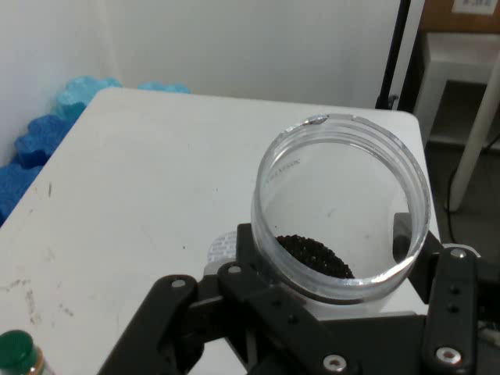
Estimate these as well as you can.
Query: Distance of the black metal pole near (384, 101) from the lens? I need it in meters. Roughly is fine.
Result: 1.01 m
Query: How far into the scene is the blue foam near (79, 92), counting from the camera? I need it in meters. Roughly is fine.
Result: 1.01 m
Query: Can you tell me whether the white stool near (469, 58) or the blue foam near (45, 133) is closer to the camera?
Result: the blue foam
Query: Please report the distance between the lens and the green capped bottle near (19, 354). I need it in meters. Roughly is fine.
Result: 0.41 m
